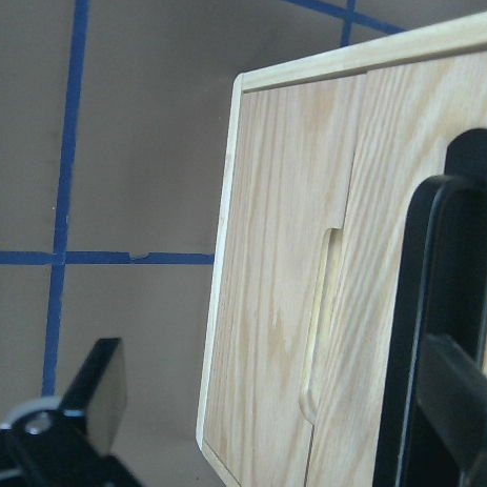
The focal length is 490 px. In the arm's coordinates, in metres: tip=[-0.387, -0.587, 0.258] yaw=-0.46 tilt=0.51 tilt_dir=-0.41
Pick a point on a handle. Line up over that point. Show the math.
Handle: at (454, 212)
Going straight down, the gripper lands at: (96, 234)
Gap right in the image ~ 0.096 m
Gap up in the image ~ 0.036 m
Image right, in the arm's axes = (cos(yaw), sin(yaw)) = (cos(-0.46), sin(-0.46)) = (0.896, -0.444)
Image up, in the arm's axes = (-sin(yaw), cos(yaw)) = (0.444, 0.896)
Move = gap right * image right + gap up * image up = 0.096 * (0.896, -0.444) + 0.036 * (0.444, 0.896) = (0.102, -0.010) m
Target = tip + move = (-0.387, -0.587) + (0.102, -0.010) = (-0.285, -0.597) m
Distance to move = sqrt(0.102**2 + (-0.010)**2) = 0.102 m
Lined up before the move (within 0.02 m)? 0.102 >= 0.02, so no
